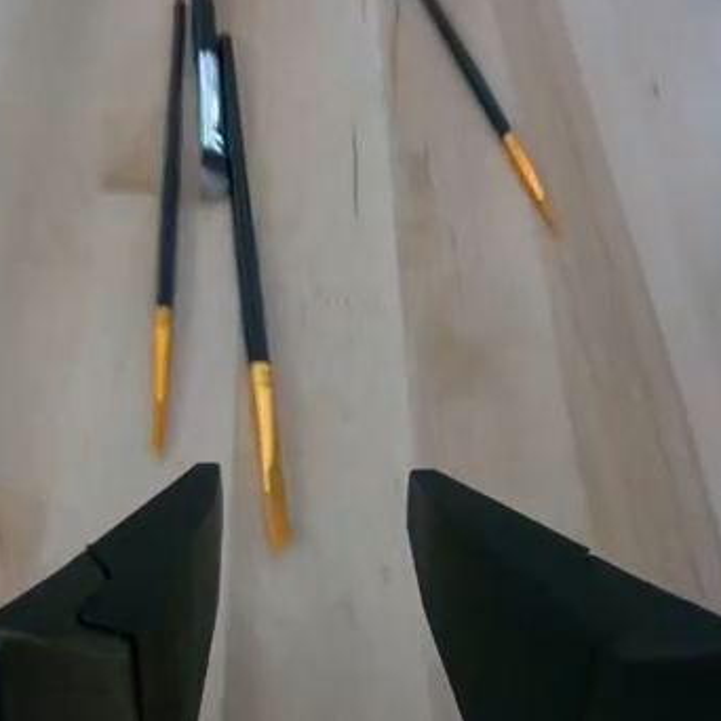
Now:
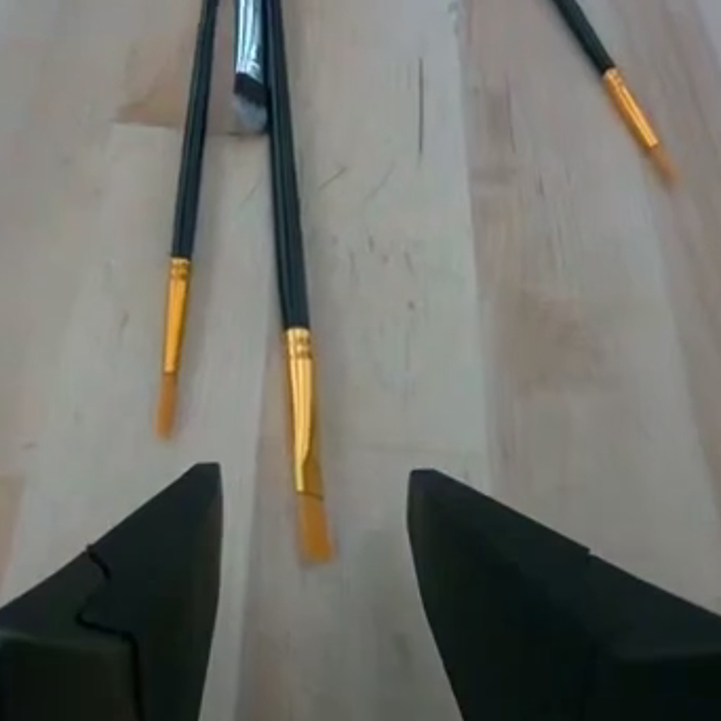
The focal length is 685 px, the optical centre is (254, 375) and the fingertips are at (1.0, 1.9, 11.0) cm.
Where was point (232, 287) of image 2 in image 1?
[206, 328]
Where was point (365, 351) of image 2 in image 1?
[315, 378]
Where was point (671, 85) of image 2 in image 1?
[557, 143]
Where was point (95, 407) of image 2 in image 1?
[100, 434]
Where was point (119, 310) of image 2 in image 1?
[115, 358]
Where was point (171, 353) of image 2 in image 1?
[160, 384]
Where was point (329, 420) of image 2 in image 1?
[288, 435]
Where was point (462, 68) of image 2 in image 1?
[389, 136]
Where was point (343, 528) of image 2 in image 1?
[301, 525]
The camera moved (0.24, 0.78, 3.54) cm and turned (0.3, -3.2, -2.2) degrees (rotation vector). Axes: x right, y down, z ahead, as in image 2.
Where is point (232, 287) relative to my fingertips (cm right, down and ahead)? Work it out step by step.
Match in image 1: (206, 328)
Lens distortion: small
Corrected for the turn = (206, 328) rotated by (-0.3, 3.2, 2.2) degrees = (246, 331)
Parallax in y = 331 - 287 = 44 px
Pixels from centre = 331 - 375 = -44 px
Depth = (focal length × move down - pixels from centre × move ahead) / parallax = (685 × 0.78 - (-44) × 3.54) / 44 = (534.3 - (-155.76)) / 44 = 690.06 / 44 = 15.7 cm
Right of the camera = (x - centre x) × depth / focal length = (232 - 254) × 15.7 / 685 = -0.5 cm
Down from the camera = (y - centre y) × depth / focal length = (287 - 375) × 15.7 / 685 = -2.0 cm
Offset = (right, down, depth) - fingertips = (-0.5, -2.0, 15.7) - (1.0, 1.9, 11.0) = (-1.5, -3.9, 4.7) cm
If I closed now, would that point be between the fingertips? no
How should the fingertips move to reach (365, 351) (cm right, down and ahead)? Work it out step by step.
Match in image 1: (315, 378)
Lens distortion: small
Corrected for the turn = (315, 378) rotated by (-0.3, 3.2, 2.2) degrees = (354, 385)
Parallax in y = 385 - 351 = 34 px
Pixels from centre = 385 - 375 = 10 px
Depth = (focal length × move down - pixels from centre × move ahead) / parallax = (685 × 0.78 - 10 × 3.54) / 34 = (534.3 - 35.4) / 34 = 498.9 / 34 = 14.7 cm
Right of the camera = (x - centre x) × depth / focal length = (365 - 254) × 14.7 / 685 = 2.4 cm
Down from the camera = (y - centre y) × depth / focal length = (351 - 375) × 14.7 / 685 = -0.5 cm
Offset = (right, down, depth) - fingertips = (2.4, -0.5, 14.7) - (1.0, 1.9, 11.0) = (1.4, -2.4, 3.7) cm
If I closed now, would that point be between the fingertips? no
